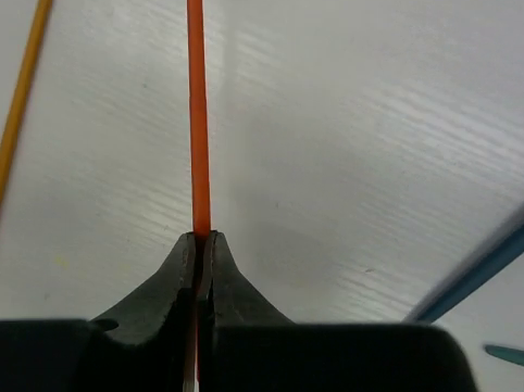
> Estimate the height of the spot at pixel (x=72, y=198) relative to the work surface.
0.0 centimeters
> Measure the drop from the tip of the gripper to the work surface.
4.2 centimeters
